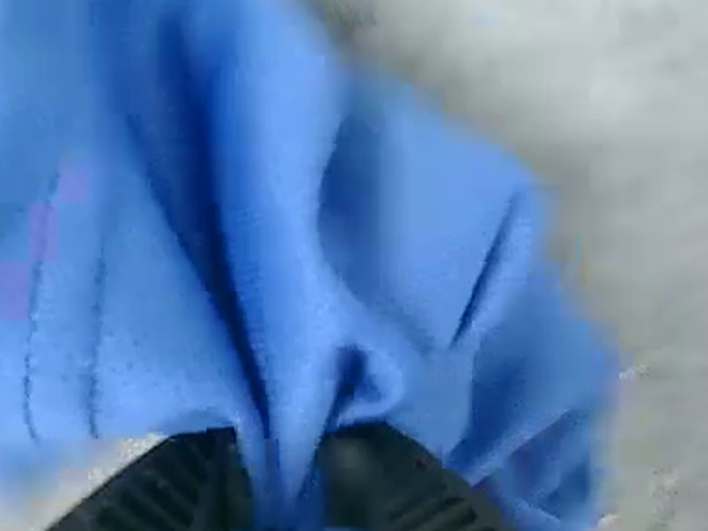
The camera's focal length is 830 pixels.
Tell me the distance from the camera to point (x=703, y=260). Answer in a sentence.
The camera's distance to point (x=703, y=260) comes out to 29.2 cm.

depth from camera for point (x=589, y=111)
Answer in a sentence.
From where the picture was taken, point (x=589, y=111) is about 28.2 cm away.

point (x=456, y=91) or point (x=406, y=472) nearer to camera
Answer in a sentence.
Measured from the camera, the closer of point (x=456, y=91) and point (x=406, y=472) is point (x=406, y=472).

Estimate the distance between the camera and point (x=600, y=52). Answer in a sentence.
As far as I can tell, point (x=600, y=52) is 28.1 cm from the camera.

